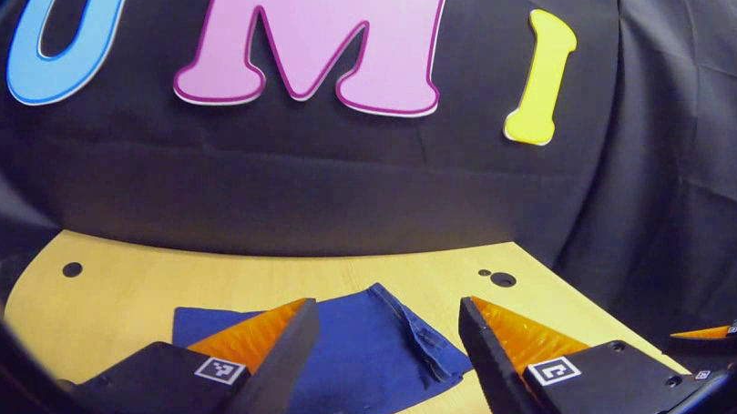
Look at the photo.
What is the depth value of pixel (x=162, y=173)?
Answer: 35.0 centimeters
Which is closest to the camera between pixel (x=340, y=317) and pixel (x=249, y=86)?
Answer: Pixel (x=249, y=86)
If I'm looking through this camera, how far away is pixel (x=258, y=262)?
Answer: 47.8 centimeters
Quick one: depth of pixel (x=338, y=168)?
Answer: 40.8 centimeters
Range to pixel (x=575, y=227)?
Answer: 64.8 centimeters
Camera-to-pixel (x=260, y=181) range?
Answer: 39.5 centimeters
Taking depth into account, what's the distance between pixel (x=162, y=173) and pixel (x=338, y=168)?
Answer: 26.9 centimeters
